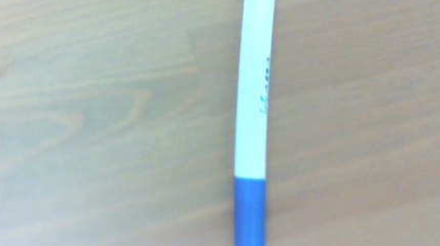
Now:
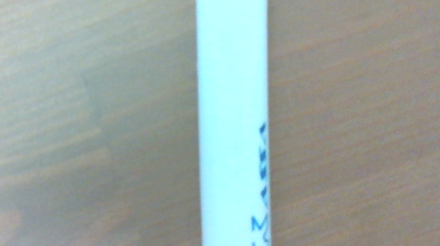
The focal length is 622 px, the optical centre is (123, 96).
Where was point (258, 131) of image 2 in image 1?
[266, 60]
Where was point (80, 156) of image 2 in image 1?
[183, 68]
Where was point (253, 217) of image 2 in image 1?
[261, 96]
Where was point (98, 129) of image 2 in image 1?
[193, 57]
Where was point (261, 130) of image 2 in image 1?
[267, 60]
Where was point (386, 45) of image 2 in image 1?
[324, 34]
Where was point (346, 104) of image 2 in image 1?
[305, 58]
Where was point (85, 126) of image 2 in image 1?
[187, 55]
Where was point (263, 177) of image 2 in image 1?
[266, 80]
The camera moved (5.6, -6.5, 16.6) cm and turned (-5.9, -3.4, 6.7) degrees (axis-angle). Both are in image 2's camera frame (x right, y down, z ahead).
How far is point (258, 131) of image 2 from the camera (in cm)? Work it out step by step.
In image 1: (266, 60)
Lens distortion: small
Corrected for the turn = (266, 60) rotated by (5.9, 3.4, -6.7) degrees = (298, -25)
Shift in y = -25 - 131 = -156 px
Pixels from centre = -25 - 96 = -121 px
Depth = (focal length * move down - pixels from centre * move ahead) / shift = (622 * (-6.5) - (-121) * 16.6) / (-156) = (-4043 - (-2008.6)) / (-156) = -2034.4 / (-156) = 13.0 cm
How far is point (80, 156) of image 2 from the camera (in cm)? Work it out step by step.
In image 1: (183, 68)
Lens distortion: small
Corrected for the turn = (183, 68) rotated by (5.9, 3.4, -6.7) degrees = (214, -6)
Shift in y = -6 - 156 = -162 px
Pixels from centre = -6 - 96 = -102 px
Depth = (focal length * move down - pixels from centre * move ahead) / shift = (622 * (-6.5) - (-102) * 16.6) / (-162) = (-4043 - (-1693.2)) / (-162) = -2349.8 / (-162) = 14.5 cm
